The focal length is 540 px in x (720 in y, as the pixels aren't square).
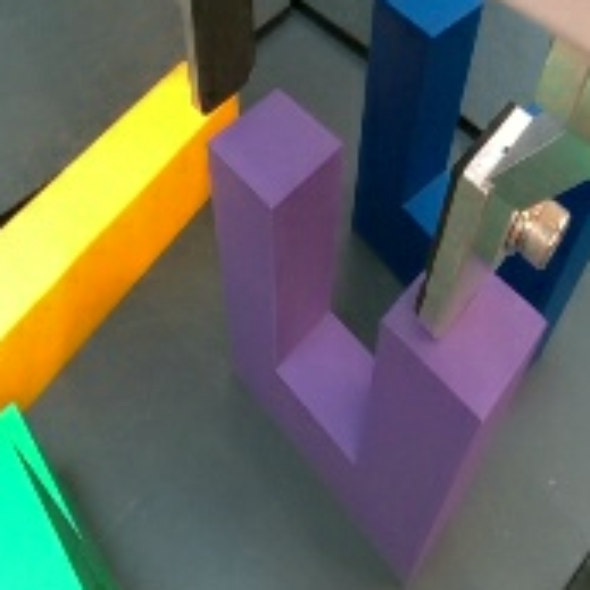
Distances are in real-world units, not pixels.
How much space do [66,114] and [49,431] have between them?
136mm

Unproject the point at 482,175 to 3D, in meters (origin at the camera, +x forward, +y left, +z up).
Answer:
(0.116, -0.041, 0.019)

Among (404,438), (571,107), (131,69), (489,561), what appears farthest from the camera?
(131,69)

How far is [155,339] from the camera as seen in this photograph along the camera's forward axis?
249 mm

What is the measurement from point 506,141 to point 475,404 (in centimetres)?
4.5

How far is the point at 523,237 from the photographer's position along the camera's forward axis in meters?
0.130

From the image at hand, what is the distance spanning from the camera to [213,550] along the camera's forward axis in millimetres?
205

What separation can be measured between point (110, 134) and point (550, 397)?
0.224m

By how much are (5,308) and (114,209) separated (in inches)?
2.14

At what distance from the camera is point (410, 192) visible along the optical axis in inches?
9.52

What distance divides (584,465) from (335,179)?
14.4cm

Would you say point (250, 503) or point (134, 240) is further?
point (134, 240)

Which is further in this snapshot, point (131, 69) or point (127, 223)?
point (131, 69)

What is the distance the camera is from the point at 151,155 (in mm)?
252

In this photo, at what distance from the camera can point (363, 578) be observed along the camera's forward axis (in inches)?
7.91

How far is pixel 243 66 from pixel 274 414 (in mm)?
114

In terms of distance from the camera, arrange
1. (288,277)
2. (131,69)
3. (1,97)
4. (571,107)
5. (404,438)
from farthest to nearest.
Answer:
(131,69) > (1,97) > (288,277) > (404,438) > (571,107)

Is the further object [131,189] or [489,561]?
[131,189]

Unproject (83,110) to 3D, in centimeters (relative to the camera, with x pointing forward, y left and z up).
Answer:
(29.5, 11.8, 7.7)

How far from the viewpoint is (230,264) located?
0.623 ft

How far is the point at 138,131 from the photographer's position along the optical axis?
0.851 feet

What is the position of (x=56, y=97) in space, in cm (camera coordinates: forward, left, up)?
(28.7, 13.0, 8.1)

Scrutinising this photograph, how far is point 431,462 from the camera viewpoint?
0.146 metres
